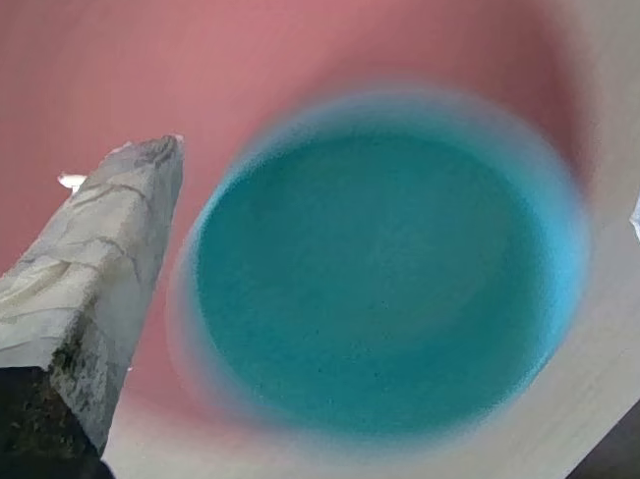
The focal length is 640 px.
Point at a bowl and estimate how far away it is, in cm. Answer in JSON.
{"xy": [380, 281], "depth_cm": 23.5}
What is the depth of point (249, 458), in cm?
27.4
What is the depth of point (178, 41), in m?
0.203
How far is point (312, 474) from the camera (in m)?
0.280
